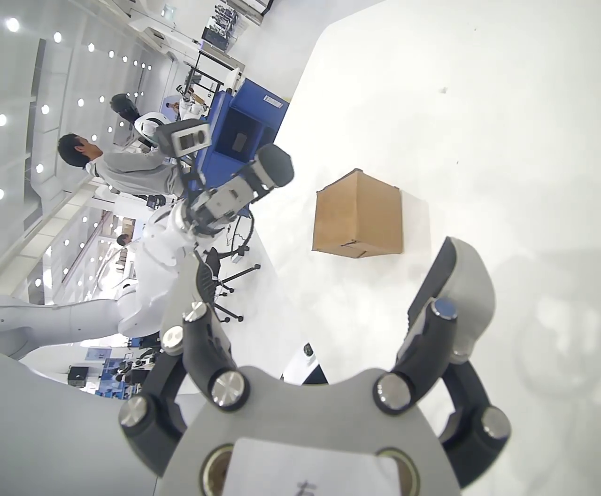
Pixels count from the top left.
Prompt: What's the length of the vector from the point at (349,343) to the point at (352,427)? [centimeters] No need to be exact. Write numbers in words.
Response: Twenty-eight centimetres

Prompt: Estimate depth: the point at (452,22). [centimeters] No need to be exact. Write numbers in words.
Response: Twenty-eight centimetres

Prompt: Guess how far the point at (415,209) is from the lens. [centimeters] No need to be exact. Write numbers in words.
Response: Twenty-seven centimetres

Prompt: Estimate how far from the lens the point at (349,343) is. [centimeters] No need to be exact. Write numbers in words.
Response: Thirty-one centimetres

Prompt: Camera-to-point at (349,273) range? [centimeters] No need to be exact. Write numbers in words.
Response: Thirty-four centimetres

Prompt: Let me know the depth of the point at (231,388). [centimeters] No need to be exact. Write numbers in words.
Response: Five centimetres

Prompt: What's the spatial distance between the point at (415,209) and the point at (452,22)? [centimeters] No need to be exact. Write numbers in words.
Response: Twenty-six centimetres

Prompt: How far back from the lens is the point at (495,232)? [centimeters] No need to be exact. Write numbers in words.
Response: Twenty-one centimetres

